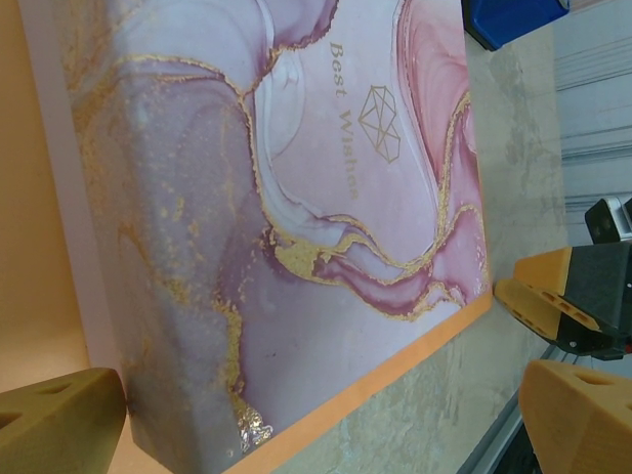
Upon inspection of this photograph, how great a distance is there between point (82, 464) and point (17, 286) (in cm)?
6.0

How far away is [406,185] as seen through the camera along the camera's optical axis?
0.133 metres

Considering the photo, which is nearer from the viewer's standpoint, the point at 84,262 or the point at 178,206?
the point at 178,206

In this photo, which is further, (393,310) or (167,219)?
(393,310)

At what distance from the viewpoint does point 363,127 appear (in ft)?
0.387

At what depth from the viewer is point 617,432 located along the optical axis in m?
0.065

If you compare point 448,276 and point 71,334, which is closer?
point 71,334

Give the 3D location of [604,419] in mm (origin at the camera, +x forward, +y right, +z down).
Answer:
(68, 49, 31)

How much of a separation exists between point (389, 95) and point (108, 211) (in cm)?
9.0

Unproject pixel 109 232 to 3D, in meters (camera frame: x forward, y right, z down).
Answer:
(0.086, -0.045, -0.001)

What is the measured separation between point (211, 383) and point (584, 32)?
0.729 metres

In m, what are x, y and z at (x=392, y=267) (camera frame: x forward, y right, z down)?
(0.125, 0.024, 0.010)

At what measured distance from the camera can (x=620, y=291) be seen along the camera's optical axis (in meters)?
0.254

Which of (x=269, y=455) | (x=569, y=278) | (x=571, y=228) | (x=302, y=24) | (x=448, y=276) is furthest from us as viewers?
(x=571, y=228)

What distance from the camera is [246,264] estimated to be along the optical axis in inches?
3.42

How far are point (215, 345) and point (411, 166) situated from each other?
89 mm

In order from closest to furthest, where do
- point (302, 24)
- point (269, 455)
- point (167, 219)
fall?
point (167, 219) → point (302, 24) → point (269, 455)

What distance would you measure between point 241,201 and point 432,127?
9.1 cm

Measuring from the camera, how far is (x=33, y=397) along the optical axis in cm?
7.6

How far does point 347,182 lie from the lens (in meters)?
0.112

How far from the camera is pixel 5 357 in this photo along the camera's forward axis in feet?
0.364

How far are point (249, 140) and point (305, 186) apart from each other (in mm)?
19

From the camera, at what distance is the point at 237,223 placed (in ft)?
0.281
